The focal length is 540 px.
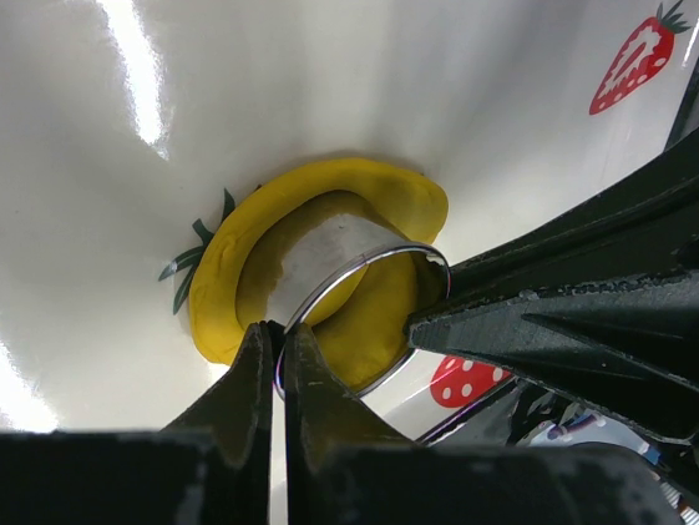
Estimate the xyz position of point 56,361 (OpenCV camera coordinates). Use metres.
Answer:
(-0.078, 0.026, 0.135)

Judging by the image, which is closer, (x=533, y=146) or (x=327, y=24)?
(x=327, y=24)

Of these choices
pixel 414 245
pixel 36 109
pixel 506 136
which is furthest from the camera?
pixel 506 136

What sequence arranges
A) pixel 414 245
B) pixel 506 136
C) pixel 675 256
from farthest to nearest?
pixel 506 136, pixel 414 245, pixel 675 256

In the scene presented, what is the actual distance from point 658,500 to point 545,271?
0.117 metres

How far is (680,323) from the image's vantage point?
0.146 m

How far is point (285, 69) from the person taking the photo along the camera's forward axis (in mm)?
126

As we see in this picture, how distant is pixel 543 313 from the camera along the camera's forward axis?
0.505 feet

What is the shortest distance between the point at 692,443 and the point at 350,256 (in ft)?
0.334

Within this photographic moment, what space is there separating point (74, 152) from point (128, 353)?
0.212 ft

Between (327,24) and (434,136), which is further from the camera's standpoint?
(434,136)

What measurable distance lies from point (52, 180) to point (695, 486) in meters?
0.402

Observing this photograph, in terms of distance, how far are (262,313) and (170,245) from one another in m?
0.035

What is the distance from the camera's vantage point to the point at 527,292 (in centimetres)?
14.7

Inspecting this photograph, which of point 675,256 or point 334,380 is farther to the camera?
point 675,256

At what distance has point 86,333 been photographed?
135mm

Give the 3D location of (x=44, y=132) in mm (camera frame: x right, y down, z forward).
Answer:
(-61, -26, 101)

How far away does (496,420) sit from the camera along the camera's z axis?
1.230ft

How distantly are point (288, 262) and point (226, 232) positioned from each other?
2.0cm

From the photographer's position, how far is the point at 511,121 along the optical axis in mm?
192

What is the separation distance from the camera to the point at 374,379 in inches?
7.10

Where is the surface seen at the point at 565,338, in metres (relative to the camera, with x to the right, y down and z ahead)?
(0.060, 0.021, 0.159)

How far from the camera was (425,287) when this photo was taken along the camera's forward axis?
0.565 feet
